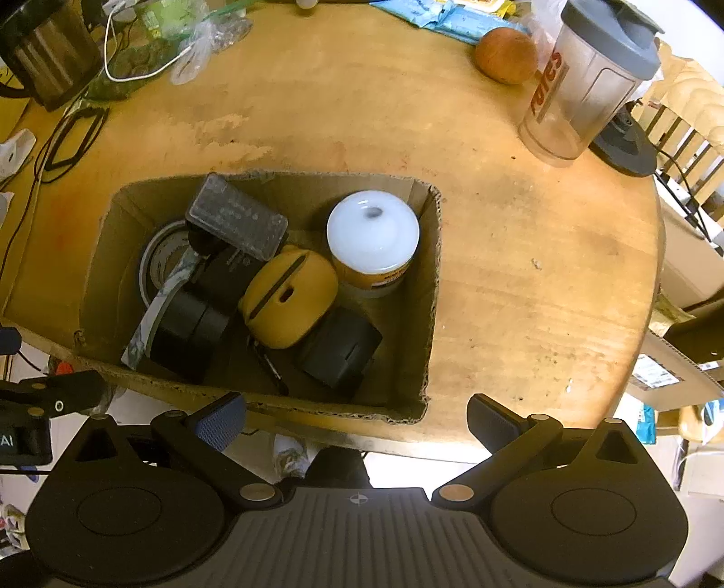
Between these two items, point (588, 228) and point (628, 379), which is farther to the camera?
point (588, 228)

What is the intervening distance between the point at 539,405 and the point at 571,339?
64 mm

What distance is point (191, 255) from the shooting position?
226mm

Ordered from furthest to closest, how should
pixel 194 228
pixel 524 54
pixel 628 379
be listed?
pixel 524 54
pixel 628 379
pixel 194 228

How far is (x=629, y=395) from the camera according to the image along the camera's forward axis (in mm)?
234

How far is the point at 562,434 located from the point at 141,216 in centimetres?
29.9

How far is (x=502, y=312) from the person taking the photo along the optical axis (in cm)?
25.2

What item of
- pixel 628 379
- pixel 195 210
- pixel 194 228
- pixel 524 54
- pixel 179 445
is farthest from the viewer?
pixel 524 54

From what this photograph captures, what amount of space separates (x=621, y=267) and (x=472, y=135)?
8.00 inches

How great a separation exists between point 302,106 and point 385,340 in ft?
0.849

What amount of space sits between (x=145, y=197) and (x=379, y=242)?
0.182 metres

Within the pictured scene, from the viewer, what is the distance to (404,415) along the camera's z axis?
0.531 ft

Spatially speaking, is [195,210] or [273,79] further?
[273,79]

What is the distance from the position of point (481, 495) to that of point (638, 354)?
0.308m

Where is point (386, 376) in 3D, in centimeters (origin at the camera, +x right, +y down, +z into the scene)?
(2.0, 4.4, 23.5)

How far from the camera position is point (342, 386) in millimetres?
199

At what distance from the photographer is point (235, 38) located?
13.53 inches

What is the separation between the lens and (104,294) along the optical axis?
0.198 m

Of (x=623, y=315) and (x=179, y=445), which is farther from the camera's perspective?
(x=623, y=315)

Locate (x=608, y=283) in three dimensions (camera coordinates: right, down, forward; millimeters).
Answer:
(239, -29, 258)

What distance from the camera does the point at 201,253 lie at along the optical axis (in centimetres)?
22.0

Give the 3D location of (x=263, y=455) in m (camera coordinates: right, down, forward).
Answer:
(-0.069, 0.103, 0.225)

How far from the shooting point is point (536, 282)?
0.846 ft
